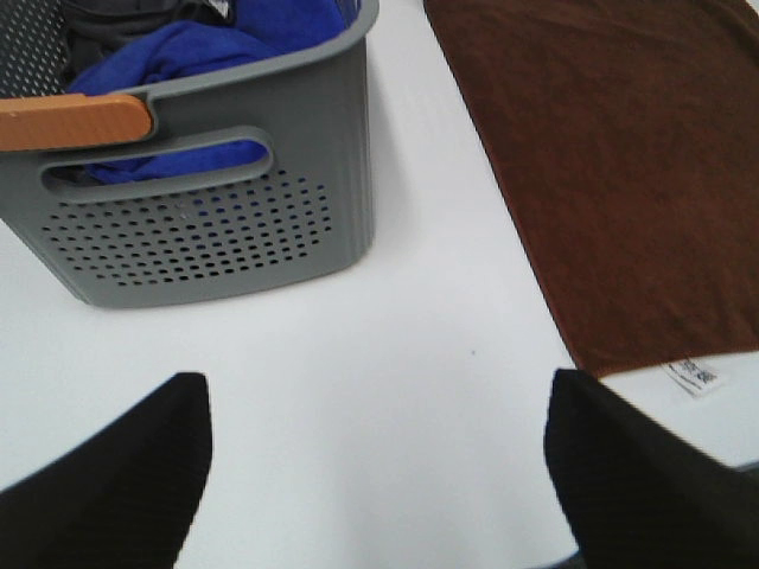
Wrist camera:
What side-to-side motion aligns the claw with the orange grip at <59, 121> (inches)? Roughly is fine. From here, 6 inches to the left.
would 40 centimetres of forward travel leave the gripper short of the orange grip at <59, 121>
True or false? false
